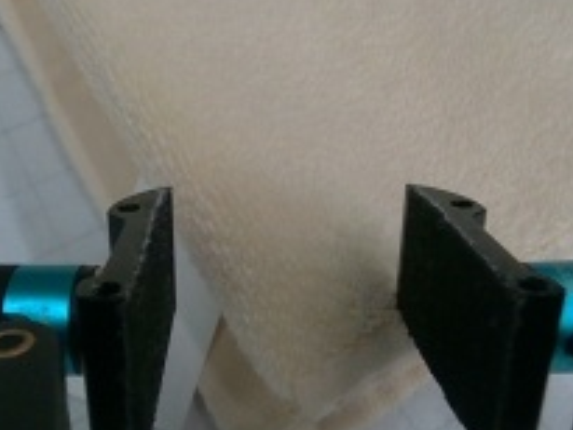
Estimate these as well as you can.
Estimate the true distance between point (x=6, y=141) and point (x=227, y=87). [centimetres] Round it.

It comes to 6 centimetres.

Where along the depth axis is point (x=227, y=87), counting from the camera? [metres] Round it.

I'd say 0.16 metres.

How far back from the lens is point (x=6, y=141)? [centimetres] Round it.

Somewhere near 15 centimetres.

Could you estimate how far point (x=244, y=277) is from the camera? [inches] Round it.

Estimated at 5 inches.

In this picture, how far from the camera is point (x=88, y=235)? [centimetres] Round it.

I'd say 14 centimetres.

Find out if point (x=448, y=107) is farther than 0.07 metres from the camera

Yes

